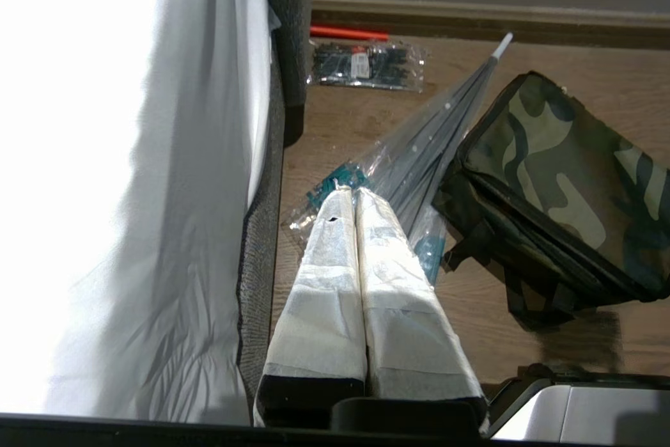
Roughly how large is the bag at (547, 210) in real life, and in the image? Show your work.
Physical size ≈ 32.0 cm
Endpoints: (459, 148), (667, 295)
Size in pixels = √((667 - 459)² + (295 - 148)²) = 255 px
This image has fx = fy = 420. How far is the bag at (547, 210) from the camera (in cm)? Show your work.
Distance from the camera = focal length · physical size / size in pixels = 420 · 32.0 / 255 = 52.7 cm
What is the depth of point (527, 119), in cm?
59.2
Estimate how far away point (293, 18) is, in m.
0.460
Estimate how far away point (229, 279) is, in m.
0.312
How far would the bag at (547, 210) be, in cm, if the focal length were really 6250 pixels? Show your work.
Distance from the camera = focal length · physical size / size in pixels = 6250 · 32.0 / 255 = 784.3 cm
